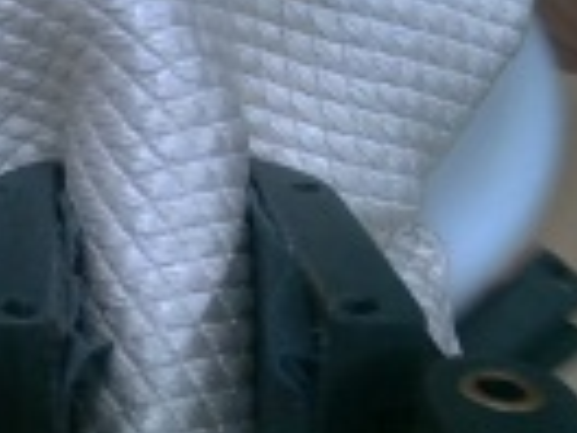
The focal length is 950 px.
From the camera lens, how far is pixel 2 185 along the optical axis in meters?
0.09

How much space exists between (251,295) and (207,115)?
0.059 ft

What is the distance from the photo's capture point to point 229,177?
0.310ft

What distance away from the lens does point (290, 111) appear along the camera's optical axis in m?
0.10

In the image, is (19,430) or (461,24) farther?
(461,24)

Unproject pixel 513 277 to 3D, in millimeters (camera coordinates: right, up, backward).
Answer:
(27, -7, -129)

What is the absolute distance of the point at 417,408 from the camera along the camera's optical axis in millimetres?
76

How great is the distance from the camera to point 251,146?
10.2 centimetres

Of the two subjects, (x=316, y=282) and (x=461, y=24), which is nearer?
(x=316, y=282)

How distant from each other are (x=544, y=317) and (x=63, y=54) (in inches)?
2.82

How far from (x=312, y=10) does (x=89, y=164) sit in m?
0.03

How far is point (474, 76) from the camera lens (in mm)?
122

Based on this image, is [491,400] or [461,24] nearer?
[491,400]

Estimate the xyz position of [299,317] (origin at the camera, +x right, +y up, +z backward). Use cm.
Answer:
(0.0, -0.9, -8.4)

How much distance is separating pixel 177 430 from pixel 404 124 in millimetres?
48

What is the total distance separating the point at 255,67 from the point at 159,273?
0.03 meters

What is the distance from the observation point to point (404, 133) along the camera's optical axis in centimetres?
11.6

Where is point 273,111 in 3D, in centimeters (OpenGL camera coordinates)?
(-0.2, 1.1, -10.4)

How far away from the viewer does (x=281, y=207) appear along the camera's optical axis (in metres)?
0.09

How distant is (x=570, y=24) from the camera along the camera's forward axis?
19.2cm
